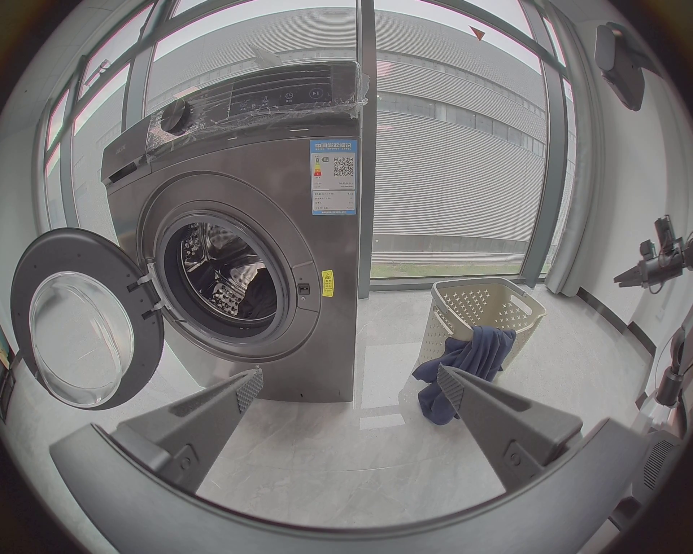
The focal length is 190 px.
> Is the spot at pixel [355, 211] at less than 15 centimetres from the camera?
No.
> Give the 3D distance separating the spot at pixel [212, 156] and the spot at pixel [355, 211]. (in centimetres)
Around 24.7 centimetres.
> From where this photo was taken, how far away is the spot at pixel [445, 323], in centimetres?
Around 50.2 centimetres.
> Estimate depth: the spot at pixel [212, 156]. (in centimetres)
Around 22.3 centimetres.
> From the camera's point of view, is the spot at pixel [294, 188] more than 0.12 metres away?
Yes.
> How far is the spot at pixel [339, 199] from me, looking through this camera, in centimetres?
Around 26.9 centimetres.
